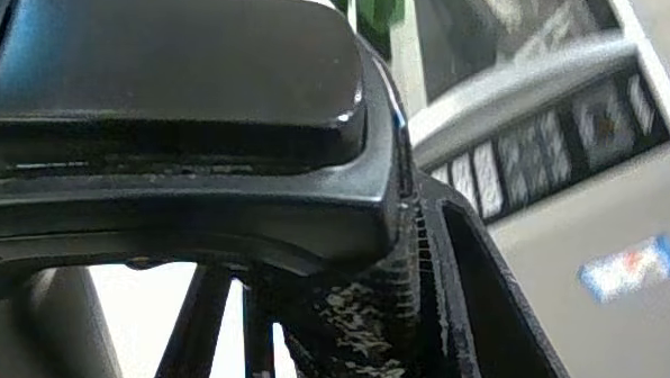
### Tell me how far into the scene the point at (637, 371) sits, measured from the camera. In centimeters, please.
About 63.1 cm.

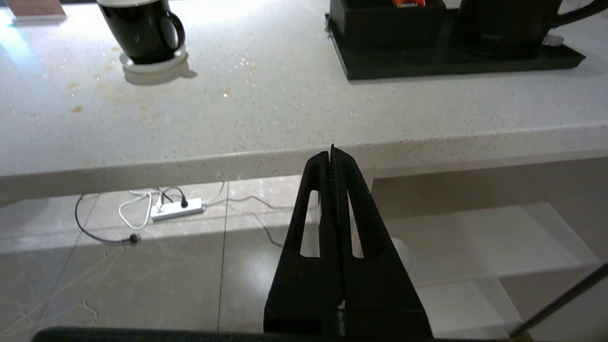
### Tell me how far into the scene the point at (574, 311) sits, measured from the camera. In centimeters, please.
About 73.3 cm.

